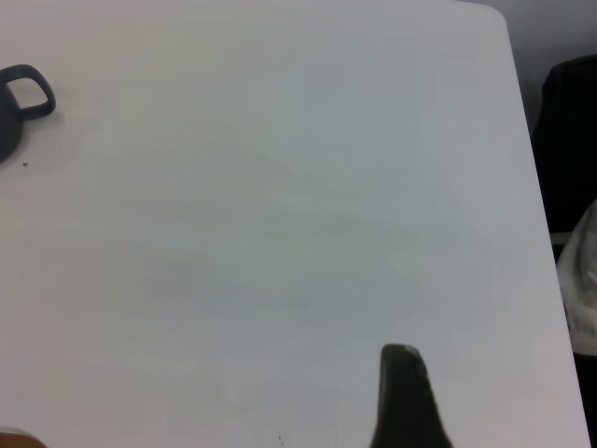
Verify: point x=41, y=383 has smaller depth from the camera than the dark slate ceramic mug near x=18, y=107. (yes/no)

Yes.

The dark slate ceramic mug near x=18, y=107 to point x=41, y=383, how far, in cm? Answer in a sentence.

Taking depth into account, the dark slate ceramic mug near x=18, y=107 and point x=41, y=383 are 26.1 centimeters apart.

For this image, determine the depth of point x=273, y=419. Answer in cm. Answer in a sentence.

Point x=273, y=419 is at a depth of 43.5 centimeters.

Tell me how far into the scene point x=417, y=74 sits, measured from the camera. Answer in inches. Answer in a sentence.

Point x=417, y=74 lies at roughly 24.8 inches from the camera.

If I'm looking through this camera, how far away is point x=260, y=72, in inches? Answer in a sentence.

The z-distance from the camera to point x=260, y=72 is 24.3 inches.

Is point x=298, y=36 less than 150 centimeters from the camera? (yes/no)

Yes.

